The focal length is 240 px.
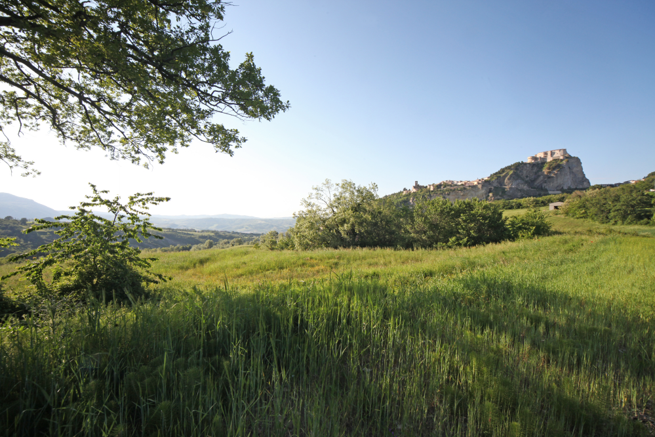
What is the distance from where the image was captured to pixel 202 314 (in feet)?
8.90

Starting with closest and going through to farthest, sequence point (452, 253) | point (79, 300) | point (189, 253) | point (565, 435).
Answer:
point (565, 435), point (79, 300), point (452, 253), point (189, 253)

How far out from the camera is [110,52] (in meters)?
5.17

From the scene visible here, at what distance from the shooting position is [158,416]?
61.4 inches

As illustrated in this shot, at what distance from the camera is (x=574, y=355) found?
2.67 m

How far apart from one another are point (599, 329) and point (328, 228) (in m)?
24.5

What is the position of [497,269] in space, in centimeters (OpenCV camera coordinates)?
(584, 175, 826)

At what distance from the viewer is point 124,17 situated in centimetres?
548

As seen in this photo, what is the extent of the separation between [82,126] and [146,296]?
263 inches

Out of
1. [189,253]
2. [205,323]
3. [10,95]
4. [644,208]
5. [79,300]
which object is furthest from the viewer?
[644,208]

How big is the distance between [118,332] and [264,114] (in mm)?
6790

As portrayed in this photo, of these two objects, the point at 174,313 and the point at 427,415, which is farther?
the point at 174,313

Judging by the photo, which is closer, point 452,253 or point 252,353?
point 252,353

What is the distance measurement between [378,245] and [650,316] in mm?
21895

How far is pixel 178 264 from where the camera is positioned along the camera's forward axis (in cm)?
1462

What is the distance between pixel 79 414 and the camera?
1526 mm

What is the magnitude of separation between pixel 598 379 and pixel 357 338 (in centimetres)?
238

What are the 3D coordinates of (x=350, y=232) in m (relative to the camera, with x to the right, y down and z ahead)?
(2.52, 1.55, 26.38)

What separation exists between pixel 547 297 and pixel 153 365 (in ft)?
21.5

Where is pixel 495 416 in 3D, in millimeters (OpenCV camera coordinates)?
(1288, 1517, 1842)

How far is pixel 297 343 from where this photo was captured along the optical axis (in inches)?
106

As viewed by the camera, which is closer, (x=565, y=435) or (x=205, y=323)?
(x=565, y=435)

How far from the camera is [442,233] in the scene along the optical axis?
26984mm
